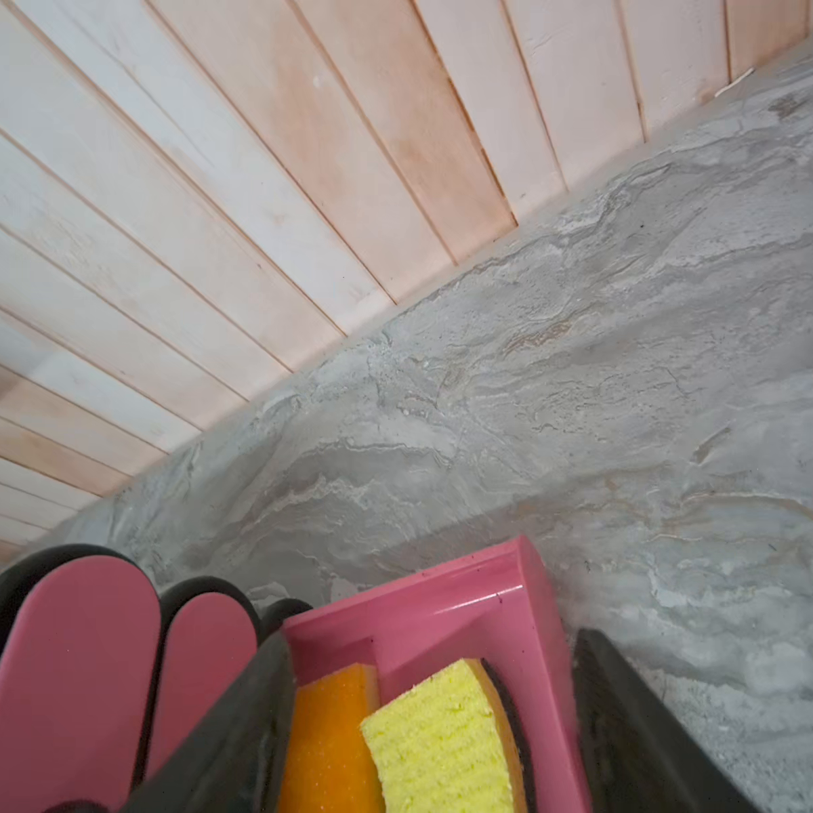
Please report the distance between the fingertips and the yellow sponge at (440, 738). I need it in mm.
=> 139 mm
